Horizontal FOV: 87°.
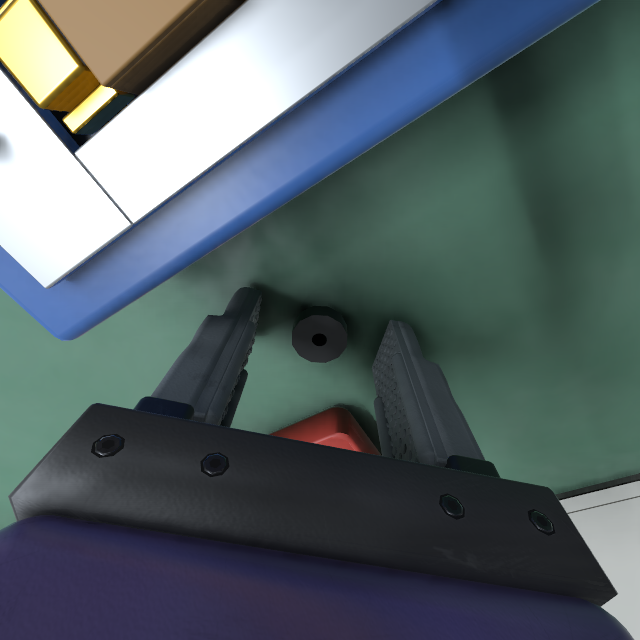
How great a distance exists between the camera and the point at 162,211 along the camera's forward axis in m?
0.077

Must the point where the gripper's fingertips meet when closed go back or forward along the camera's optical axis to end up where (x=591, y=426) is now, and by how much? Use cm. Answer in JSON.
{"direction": "forward", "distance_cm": 2.9}

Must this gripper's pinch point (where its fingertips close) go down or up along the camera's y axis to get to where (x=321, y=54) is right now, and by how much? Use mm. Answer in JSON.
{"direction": "up", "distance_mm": 51}

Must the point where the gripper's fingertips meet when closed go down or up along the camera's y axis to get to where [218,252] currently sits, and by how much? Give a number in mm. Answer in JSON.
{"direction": "up", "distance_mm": 34}

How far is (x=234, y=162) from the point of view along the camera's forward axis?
0.071m

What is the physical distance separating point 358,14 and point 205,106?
0.030 m

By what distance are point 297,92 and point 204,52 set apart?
0.67 inches

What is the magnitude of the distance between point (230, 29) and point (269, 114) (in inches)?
0.53

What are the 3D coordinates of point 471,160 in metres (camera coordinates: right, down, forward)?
(0.056, -0.059, 0.123)

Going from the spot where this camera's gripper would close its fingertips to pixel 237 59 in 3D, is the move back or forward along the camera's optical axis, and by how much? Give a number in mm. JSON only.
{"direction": "back", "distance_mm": 95}

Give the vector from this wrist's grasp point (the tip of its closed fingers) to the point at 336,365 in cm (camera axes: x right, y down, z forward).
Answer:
(0.8, 1.8, 1.5)

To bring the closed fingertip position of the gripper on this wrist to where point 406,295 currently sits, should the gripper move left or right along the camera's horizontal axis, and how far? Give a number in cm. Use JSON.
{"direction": "right", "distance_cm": 3.9}

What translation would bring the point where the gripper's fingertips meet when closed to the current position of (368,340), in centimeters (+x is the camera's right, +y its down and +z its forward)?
(2.3, 0.5, 0.8)

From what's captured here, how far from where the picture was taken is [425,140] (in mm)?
121

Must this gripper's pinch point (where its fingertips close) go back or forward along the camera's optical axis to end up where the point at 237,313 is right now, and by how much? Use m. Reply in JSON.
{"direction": "back", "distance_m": 0.032}

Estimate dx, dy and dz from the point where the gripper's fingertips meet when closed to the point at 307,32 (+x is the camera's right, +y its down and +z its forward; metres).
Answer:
(-0.002, -0.054, -0.097)

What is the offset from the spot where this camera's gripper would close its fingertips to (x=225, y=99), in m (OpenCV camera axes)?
(-0.017, -0.045, -0.092)

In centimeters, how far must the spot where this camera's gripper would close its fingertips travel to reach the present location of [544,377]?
11.6

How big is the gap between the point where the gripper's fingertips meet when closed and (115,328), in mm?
100

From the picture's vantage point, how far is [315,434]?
0.168 meters
